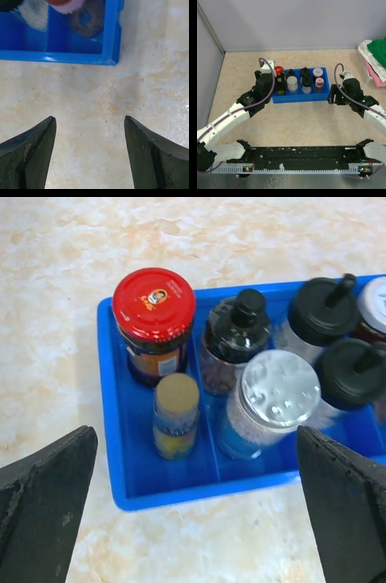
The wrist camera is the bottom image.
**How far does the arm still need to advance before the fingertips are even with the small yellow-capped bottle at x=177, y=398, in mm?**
About 65 millimetres

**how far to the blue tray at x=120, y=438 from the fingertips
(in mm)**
About 160 millimetres

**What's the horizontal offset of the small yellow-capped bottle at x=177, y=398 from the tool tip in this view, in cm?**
Left: 1.1 centimetres

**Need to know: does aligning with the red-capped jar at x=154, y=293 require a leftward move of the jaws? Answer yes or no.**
Yes

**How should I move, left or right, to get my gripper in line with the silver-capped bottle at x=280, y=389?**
Right

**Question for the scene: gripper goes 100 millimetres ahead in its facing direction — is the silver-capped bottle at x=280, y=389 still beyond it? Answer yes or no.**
No

